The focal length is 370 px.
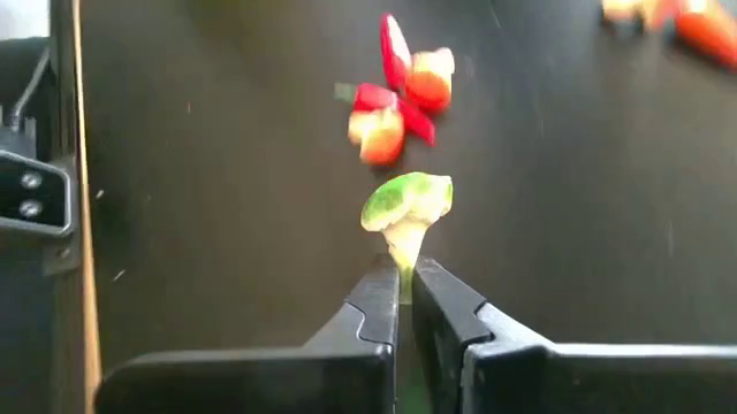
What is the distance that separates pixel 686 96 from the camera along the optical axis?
20.4 cm

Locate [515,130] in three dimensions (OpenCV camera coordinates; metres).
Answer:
(0.079, -0.044, 0.213)

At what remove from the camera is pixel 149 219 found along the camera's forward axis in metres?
0.232

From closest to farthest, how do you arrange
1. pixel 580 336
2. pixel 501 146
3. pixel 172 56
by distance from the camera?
pixel 580 336 → pixel 501 146 → pixel 172 56

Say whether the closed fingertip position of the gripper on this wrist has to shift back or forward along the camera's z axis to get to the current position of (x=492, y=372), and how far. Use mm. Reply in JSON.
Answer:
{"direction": "back", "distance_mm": 58}

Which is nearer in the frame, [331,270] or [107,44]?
[331,270]

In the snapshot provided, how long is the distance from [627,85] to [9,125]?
0.393 metres

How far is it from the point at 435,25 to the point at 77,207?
0.847ft

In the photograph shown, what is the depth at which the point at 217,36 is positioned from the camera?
0.855 feet

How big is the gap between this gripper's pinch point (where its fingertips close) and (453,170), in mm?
115

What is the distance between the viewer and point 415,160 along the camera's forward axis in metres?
0.217

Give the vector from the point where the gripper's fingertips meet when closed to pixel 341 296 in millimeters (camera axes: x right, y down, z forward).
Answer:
(-29, 29, 94)

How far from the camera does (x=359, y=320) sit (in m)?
0.067

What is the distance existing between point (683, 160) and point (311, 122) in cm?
20.8

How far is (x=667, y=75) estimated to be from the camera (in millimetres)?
208

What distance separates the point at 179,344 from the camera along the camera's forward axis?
20.9 centimetres

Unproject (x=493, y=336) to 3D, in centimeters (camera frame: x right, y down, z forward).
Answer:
(1.9, 2.1, 6.2)

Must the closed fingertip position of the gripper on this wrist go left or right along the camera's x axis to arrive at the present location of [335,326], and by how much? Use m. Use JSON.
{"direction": "left", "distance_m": 0.018}

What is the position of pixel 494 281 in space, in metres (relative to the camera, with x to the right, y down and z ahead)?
(0.061, 0.038, 0.193)

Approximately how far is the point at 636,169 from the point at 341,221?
0.162 m

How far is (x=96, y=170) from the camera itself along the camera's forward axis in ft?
0.811

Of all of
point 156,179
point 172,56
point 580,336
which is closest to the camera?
point 580,336

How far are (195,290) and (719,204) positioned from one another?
28.5cm

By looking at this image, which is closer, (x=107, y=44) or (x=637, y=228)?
(x=637, y=228)

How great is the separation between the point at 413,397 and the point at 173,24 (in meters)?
0.294

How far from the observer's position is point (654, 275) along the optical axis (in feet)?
0.602

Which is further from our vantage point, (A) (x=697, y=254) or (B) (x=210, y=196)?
(B) (x=210, y=196)
